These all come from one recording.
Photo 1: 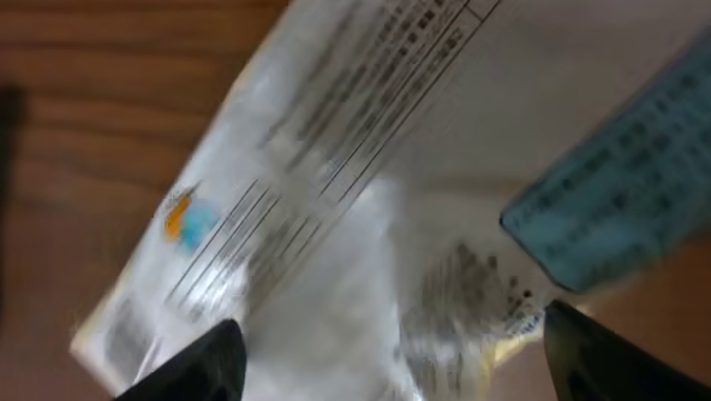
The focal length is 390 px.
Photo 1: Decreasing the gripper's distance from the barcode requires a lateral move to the left.
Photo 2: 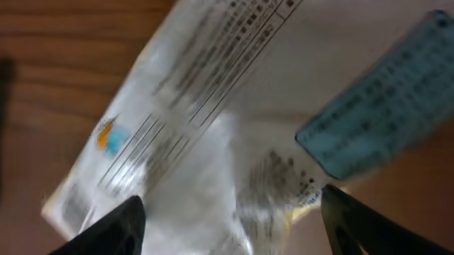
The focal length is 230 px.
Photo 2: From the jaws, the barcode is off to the left as seen in the photo.
